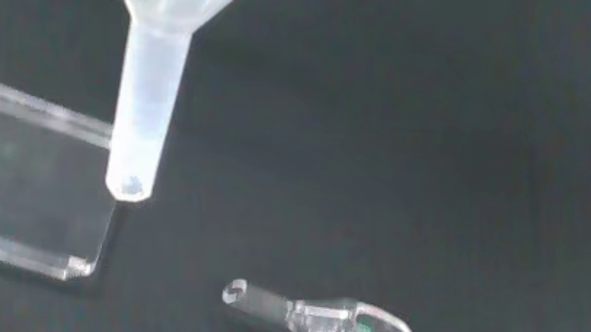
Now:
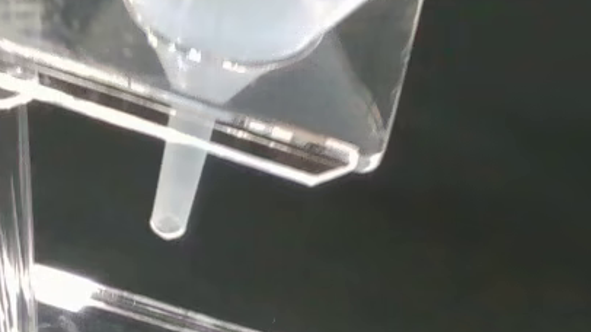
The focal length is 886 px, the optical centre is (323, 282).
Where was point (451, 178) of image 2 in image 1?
[262, 27]
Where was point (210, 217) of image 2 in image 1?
[62, 38]
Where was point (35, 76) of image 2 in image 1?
out of view
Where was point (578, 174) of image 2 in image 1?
[363, 34]
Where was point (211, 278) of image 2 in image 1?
[65, 85]
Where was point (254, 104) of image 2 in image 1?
out of view
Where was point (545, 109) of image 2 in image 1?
out of view
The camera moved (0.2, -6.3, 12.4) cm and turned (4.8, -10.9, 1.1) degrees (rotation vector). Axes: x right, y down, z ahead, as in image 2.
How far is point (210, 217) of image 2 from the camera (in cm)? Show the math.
Match in image 1: (62, 38)
Lens distortion: small
Without the rotation = (62, 38) rotated by (-4.8, 10.9, -1.1) degrees = (237, 127)
Shift in y = 127 - 217 = -90 px
Pixels from centre = 127 - 282 = -155 px
Depth = (focal length × move down - pixels from centre × move ahead) / shift = (886 × (-6.3) - (-155) × 12.4) / (-90) = (-5581.8 - (-1922)) / (-90) = -3659.8 / (-90) = 40.7 cm
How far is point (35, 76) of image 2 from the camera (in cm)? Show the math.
Match in image 1: out of view, so can't triangulate
Depth ≈ 18.0 cm
